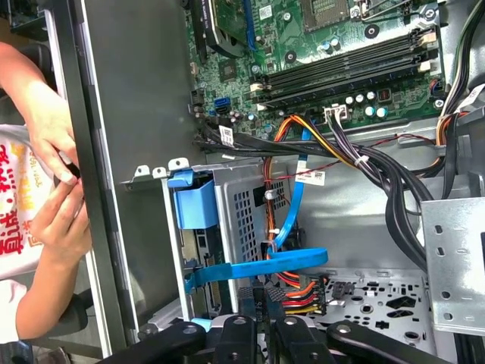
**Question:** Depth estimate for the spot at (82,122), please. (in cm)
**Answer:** It's roughly 21.6 centimeters from the lens.

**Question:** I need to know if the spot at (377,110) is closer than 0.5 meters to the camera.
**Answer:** Yes

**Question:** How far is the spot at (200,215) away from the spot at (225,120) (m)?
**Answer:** Somewhere around 0.150 meters.

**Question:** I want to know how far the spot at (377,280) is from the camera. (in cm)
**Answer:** Depth: 29.2 centimeters.

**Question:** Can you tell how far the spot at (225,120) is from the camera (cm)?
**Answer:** Its depth is about 31.8 centimeters.

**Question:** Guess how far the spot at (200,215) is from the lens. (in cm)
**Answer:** About 19.6 centimeters.

